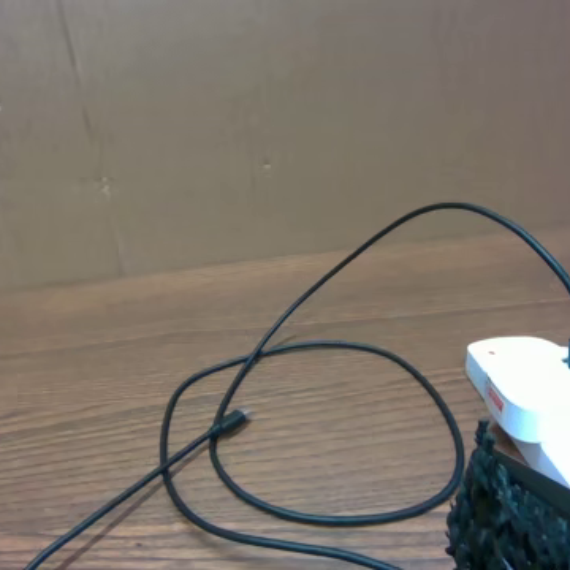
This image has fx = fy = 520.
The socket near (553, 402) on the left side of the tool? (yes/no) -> no
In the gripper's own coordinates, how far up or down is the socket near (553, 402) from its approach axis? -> 9.8 cm down
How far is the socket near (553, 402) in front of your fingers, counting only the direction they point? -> 14.8 cm
